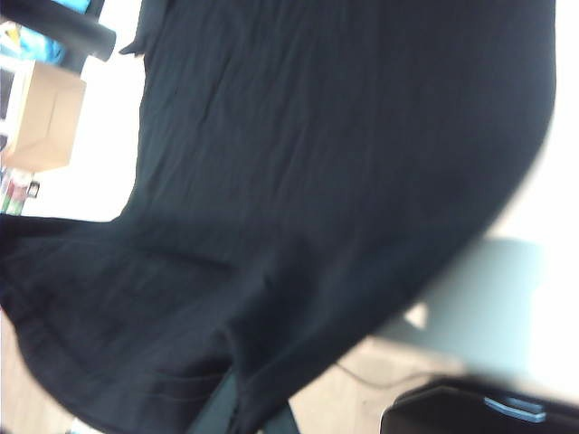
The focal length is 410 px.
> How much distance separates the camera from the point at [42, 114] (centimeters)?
75.0 centimeters
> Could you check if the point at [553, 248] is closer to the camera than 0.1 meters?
No
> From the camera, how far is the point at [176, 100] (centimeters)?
50.6 centimeters
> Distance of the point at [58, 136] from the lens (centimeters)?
76.9 centimeters
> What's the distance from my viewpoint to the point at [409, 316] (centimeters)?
25.2 centimeters
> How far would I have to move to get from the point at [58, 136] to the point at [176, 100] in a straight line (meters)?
0.395 meters
